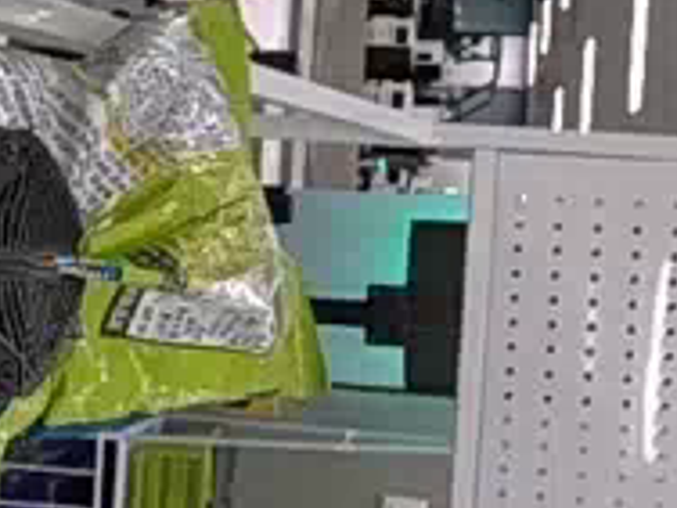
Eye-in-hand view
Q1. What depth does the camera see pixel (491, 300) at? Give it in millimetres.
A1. 507 millimetres.

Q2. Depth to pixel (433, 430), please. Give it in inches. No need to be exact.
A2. 86 inches.

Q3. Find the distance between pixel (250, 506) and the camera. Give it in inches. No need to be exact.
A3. 89 inches.

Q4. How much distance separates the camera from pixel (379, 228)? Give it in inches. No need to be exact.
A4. 89 inches.

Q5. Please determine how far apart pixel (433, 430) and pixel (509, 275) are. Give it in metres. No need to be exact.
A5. 1.76 metres.

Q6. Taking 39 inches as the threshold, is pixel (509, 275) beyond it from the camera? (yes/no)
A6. No.

